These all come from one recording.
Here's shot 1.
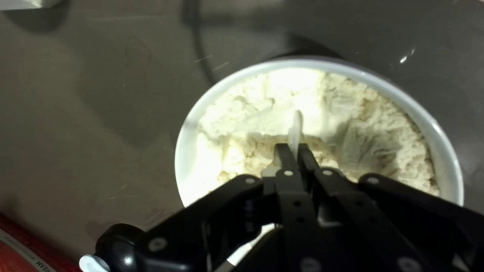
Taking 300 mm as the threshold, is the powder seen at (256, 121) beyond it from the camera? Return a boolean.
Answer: False
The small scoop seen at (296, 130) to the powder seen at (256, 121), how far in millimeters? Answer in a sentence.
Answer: The estimated distance from the powder seen at (256, 121) to the small scoop seen at (296, 130) is 24 mm.
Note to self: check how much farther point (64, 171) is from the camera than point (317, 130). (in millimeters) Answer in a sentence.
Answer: Measured from the camera, point (64, 171) sits behind point (317, 130) by 171 mm.
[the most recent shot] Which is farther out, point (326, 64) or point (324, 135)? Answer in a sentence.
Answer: Between point (324, 135) and point (326, 64), the one that lies farther from the camera is point (324, 135).
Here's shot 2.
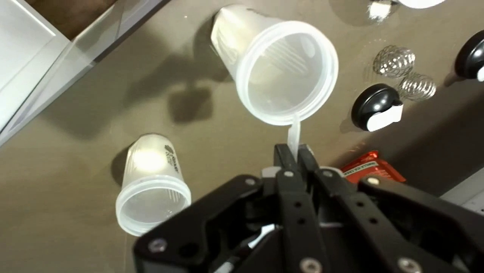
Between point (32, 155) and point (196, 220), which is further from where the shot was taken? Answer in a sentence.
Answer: Of point (196, 220) and point (32, 155), the one farther from the camera is point (32, 155).
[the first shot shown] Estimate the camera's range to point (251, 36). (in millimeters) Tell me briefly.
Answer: The z-distance from the camera to point (251, 36) is 203 mm.
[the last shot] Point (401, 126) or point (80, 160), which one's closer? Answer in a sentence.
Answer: In the comparison between point (80, 160) and point (401, 126), the closer to the camera is point (80, 160).
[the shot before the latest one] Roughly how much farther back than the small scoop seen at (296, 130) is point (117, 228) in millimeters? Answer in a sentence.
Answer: The difference in camera distance, point (117, 228) minus the small scoop seen at (296, 130), is 171 mm.
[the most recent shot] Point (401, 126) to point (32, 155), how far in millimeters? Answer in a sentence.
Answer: A straight line from point (401, 126) to point (32, 155) would be 681 mm long.
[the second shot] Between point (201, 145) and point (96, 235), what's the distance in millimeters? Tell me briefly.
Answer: The 3D distance between point (201, 145) and point (96, 235) comes to 266 mm.
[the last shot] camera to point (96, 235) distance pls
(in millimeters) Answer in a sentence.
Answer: Seen from the camera, point (96, 235) lies at a depth of 517 mm.
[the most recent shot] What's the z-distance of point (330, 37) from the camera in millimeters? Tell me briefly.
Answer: Measured from the camera, point (330, 37) is 436 mm away.
